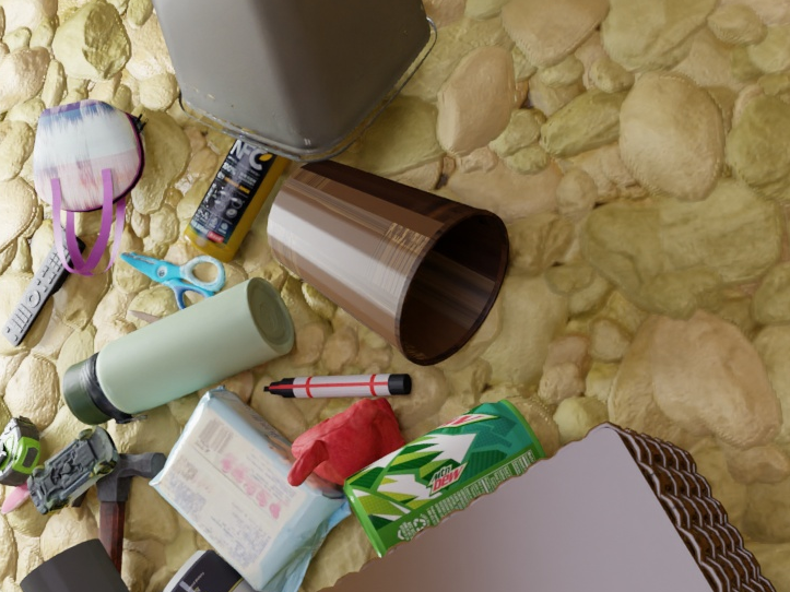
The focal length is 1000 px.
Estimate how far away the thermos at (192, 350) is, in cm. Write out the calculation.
Edge pixels: (65, 403), (287, 308)
Real size parallel to the image plane ≈ 22.9 cm
Size in the image = √((287 − 65)² + (403 − 308)²) = 241 px
Distance = focal length × real size ÷ size in the image = 1000 × 22.9 ÷ 241 = 95.0 cm
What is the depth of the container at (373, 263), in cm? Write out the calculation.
Edge pixels: (267, 218), (499, 293)
Real size parallel to the image plane ≈ 20.2 cm
Size in the image = √((499 − 267)² + (293 − 218)²) = 244 px
Distance = focal length × real size ÷ size in the image = 1000 × 20.2 ÷ 244 = 82.8 cm
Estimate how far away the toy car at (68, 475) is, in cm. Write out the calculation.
Edge pixels: (33, 504), (112, 440)
Real size parallel to the image plane ≈ 9.9 cm
Size in the image = √((112 − 33)² + (504 − 440)²) = 102 px
Distance = focal length × real size ÷ size in the image = 1000 × 9.9 ÷ 102 = 97.1 cm
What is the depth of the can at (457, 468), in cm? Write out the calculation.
Edge pixels: (358, 521), (526, 421)
Real size parallel to the image plane ≈ 15.1 cm
Size in the image = √((526 − 358)² + (521 − 421)²) = 196 px
Distance = focal length × real size ÷ size in the image = 1000 × 15.1 ÷ 196 = 77.0 cm
